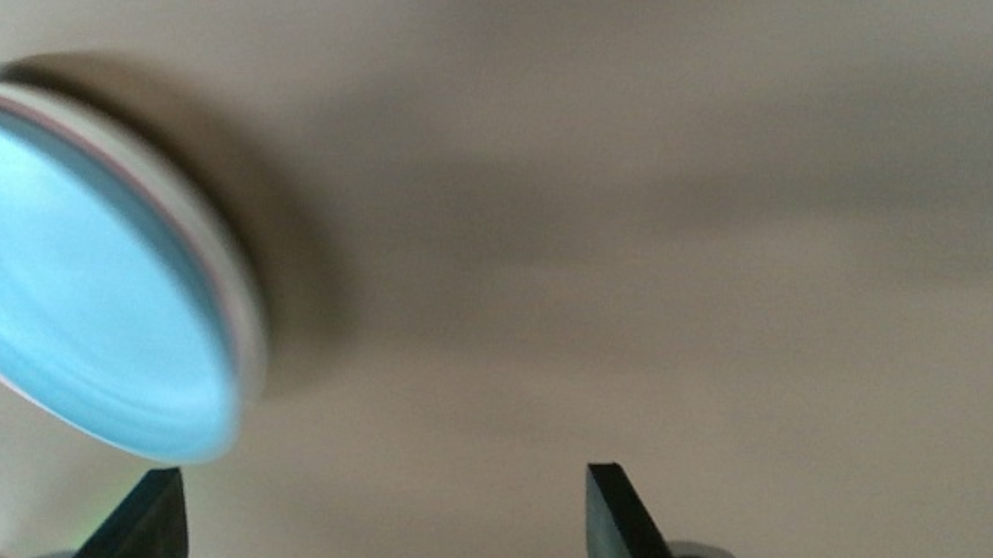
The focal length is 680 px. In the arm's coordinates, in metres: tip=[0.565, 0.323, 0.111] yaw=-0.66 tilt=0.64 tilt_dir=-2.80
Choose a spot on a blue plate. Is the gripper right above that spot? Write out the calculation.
Blue plate: at (51, 268)
Where the gripper would land: (512, 221)
Offset right in the picture: about -0.210 m
Offset up in the picture: about -0.059 m
Picture right, in the arm's axes = (cos(yaw), sin(yaw)) = (cos(-0.66), sin(-0.66)) = (0.790, -0.613)
Picture up, in the arm's axes = (-sin(yaw), cos(yaw)) = (0.613, 0.790)
Move = offset right * picture right + offset up * picture up = -0.210 * (0.790, -0.613) + (-0.059) * (0.613, 0.790) = (-0.202, 0.082) m
New position = tip + move = (0.565, 0.323) + (-0.202, 0.082) = (0.363, 0.405) m
Length of the move = sqrt((-0.202)^2 + 0.082^2) = 0.218 m
Lined up (within 0.02 m)? 0.218 >= 0.02, so no
